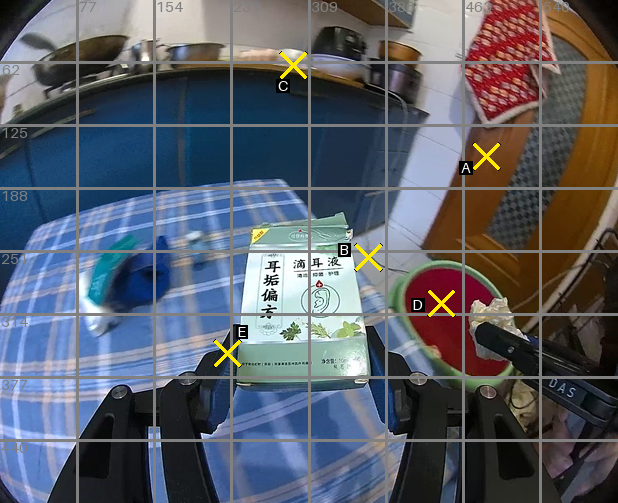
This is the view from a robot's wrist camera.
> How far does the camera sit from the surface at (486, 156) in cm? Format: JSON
{"answer_cm": 92.7}
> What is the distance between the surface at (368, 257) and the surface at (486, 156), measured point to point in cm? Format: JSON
{"answer_cm": 84.8}
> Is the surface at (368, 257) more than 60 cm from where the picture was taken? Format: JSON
{"answer": true}
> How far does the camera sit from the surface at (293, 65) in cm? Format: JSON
{"answer_cm": 60.0}
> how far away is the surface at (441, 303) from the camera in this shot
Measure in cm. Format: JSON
{"answer_cm": 45.5}
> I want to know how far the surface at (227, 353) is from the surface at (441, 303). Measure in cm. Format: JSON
{"answer_cm": 48.6}
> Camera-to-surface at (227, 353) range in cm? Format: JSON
{"answer_cm": 8.8}
